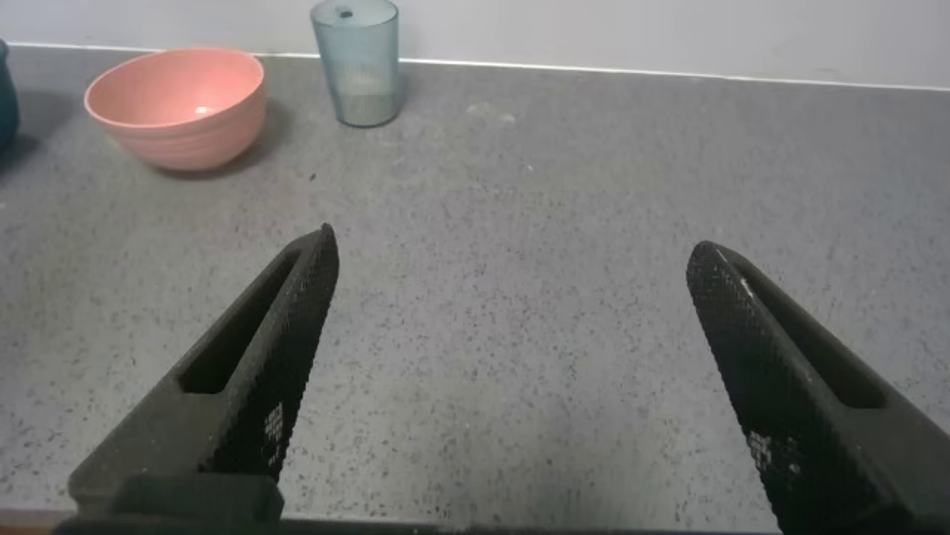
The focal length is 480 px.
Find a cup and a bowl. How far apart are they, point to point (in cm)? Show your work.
Cup: pixel (356, 63), depth: about 46.8 cm
Bowl: pixel (175, 109), depth: about 47.9 cm
Gap across the image: about 18.9 cm
Depth gap = 47.9 - 46.8 = 1.1 cm
Distance = sqrt(gap across the image^2 + depth gap^2) = sqrt(18.9^2 + 1.1^2) = 18.9 cm
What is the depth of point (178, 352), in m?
0.325
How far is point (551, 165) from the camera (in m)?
0.488
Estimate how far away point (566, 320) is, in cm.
35.5
